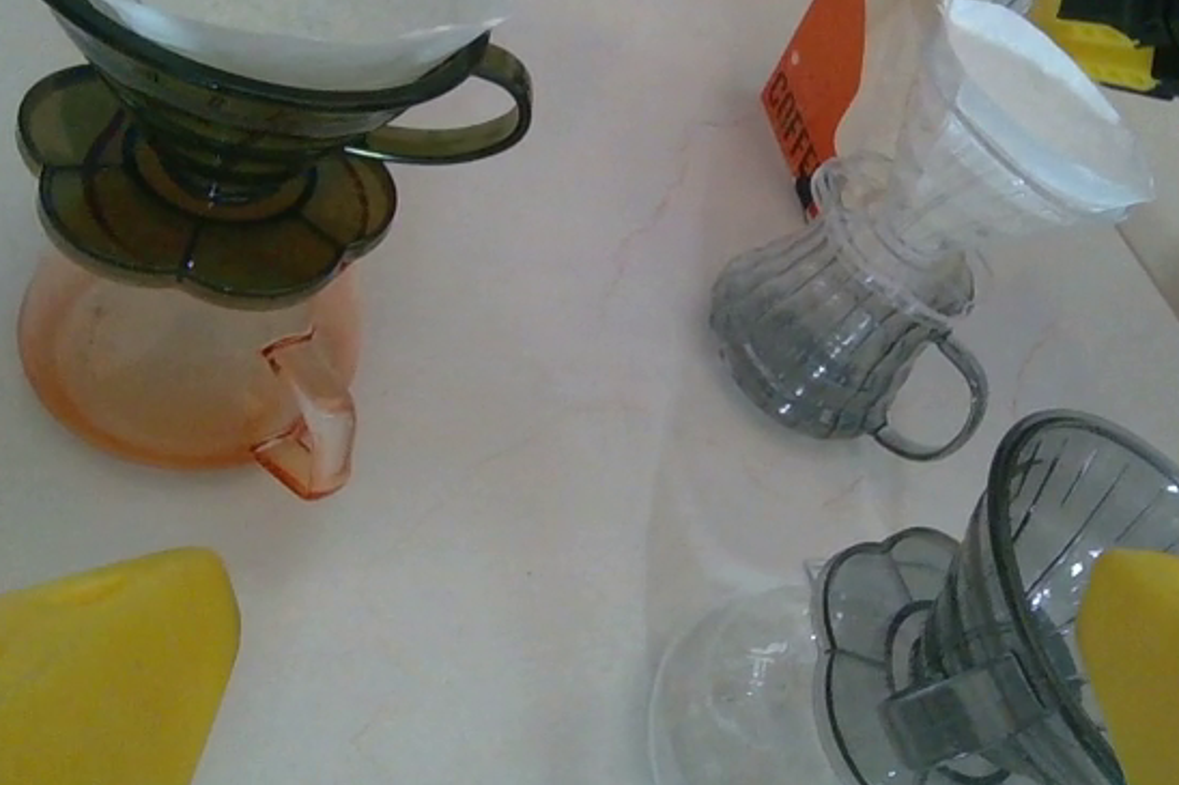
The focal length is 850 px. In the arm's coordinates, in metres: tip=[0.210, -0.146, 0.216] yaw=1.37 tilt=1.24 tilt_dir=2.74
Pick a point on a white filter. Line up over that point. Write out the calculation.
White filter: at (1014, 149)
Where the gripper would land: below the image
Gap right in the image ≈ 0.158 m
Gap up in the image ≈ 0.193 m
Image right, in the arm's axes = (cos(yaw), sin(yaw)) = (cos(1.37), sin(1.37)) = (0.199, 0.980)
Image up, in the arm's axes = (-sin(yaw), cos(yaw)) = (-0.980, 0.199)
Move = gap right · image right + gap up · image up = 0.158 · (0.199, 0.980) + 0.193 · (-0.980, 0.199) = (-0.158, 0.193) m
Goal = tip + move = (0.210, -0.146) + (-0.158, 0.193) = (0.052, 0.047) m
Distance to move = √((-0.158)² + 0.193²) = 0.249 m
Lined up before moving (within 0.02 m)? 0.249 ≥ 0.02, so no
